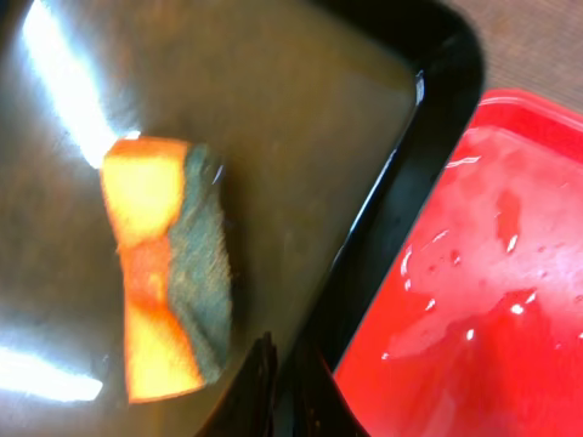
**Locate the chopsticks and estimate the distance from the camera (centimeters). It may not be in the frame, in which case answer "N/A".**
N/A

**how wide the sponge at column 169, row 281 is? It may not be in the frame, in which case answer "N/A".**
about 3.6 cm

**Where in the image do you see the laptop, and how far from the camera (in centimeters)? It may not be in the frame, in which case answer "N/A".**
N/A

